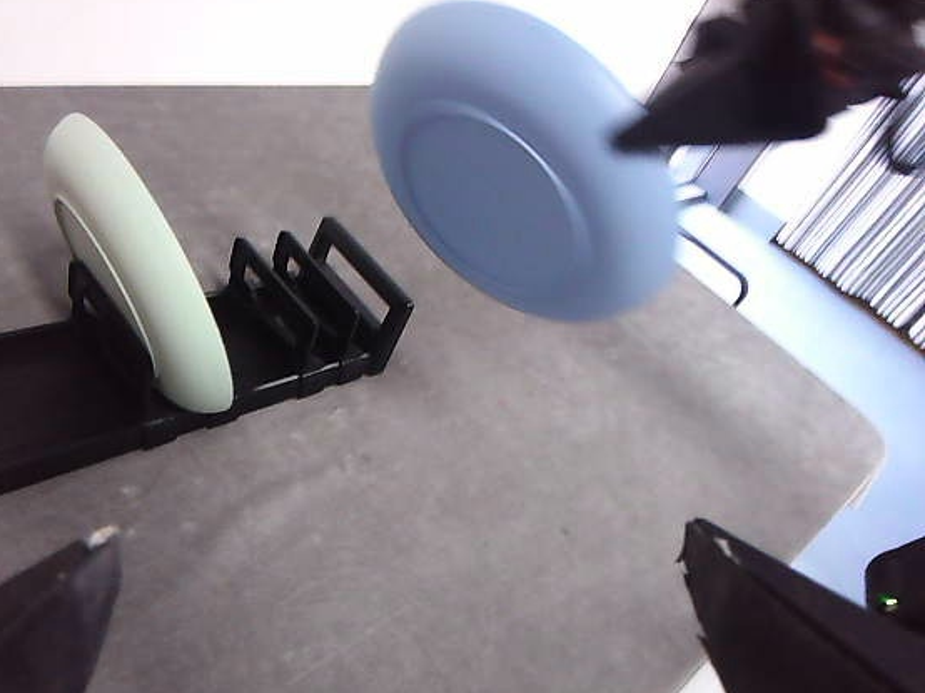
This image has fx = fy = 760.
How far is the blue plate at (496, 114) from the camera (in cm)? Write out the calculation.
Real size ≈ 18.7 cm
Opposite edges: (395, 35), (653, 293)
Apparent size = √((653 - 395)² + (293 - 35)²) = 365 px
Distance = focal length · real size / apparent size = 760 · 18.7 / 365 = 38.9 cm
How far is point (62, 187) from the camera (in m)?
0.423
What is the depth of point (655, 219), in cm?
36.0
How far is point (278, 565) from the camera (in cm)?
48.0
